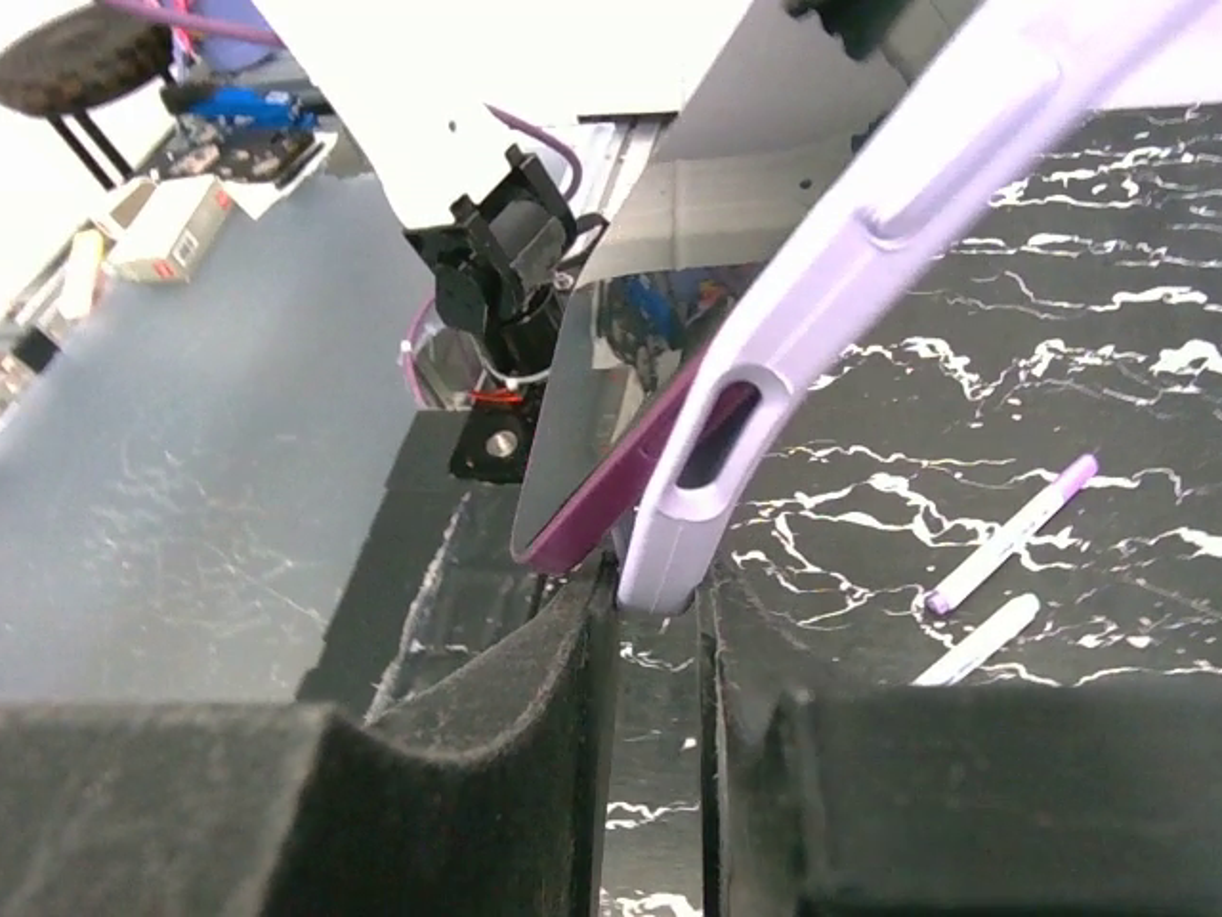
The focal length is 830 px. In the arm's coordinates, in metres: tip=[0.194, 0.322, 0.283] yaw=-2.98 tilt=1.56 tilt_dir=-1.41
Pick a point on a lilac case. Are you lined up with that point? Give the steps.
Lilac case: pixel (1035, 58)
Going straight down, the gripper lands at: (797, 894)
Offset right in the picture ≈ 0.049 m
Offset up in the picture ≈ -0.023 m, after correcting for the viewing angle (in raw pixels, the point is above the landing spot)
Picture right, in the arm's axes = (cos(yaw), sin(yaw)) = (cos(-2.98), sin(-2.98)) = (-0.987, -0.161)
Picture up, in the arm's axes = (-sin(yaw), cos(yaw)) = (0.161, -0.987)
Move = offset right × picture right + offset up × picture up = 0.049 × (-0.987, -0.161) + (-0.023) × (0.161, -0.987) = (-0.052, 0.015) m
New position = tip + move = (0.194, 0.322) + (-0.052, 0.015) = (0.142, 0.337) m
Distance to move = √((-0.052)² + 0.015²) = 0.054 m
Lined up (within 0.02 m)? 0.054 ≥ 0.02, so no
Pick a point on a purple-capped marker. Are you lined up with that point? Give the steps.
Purple-capped marker: pixel (1030, 520)
Going straight down, the gripper lands at: (797, 894)
Offset right in the picture ≈ 0.136 m
Offset up in the picture ≈ 0.165 m
Picture right, in the arm's axes = (cos(yaw), sin(yaw)) = (cos(-2.98), sin(-2.98)) = (-0.987, -0.161)
Picture up, in the arm's axes = (-sin(yaw), cos(yaw)) = (0.161, -0.987)
Move = offset right × picture right + offset up × picture up = 0.136 × (-0.987, -0.161) + 0.165 × (0.161, -0.987) = (-0.108, -0.185) m
New position = tip + move = (0.194, 0.322) + (-0.108, -0.185) = (0.086, 0.137) m
Distance to move = √((-0.108)² + (-0.185)²) = 0.214 m
Lined up (within 0.02 m)? 0.214 ≥ 0.02, so no
